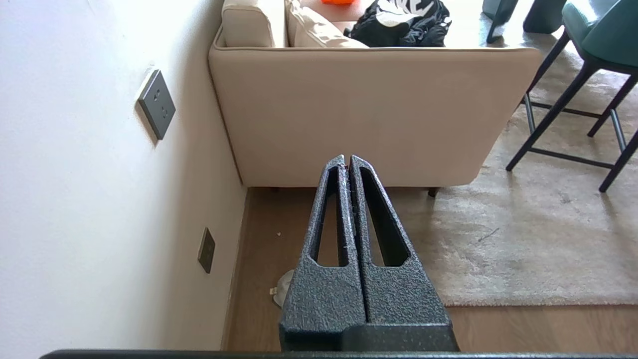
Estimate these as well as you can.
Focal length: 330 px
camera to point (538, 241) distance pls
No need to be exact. 1212 millimeters
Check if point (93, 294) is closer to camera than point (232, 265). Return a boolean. true
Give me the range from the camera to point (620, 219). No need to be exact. 1275 millimeters
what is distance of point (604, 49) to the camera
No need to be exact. 996 millimeters
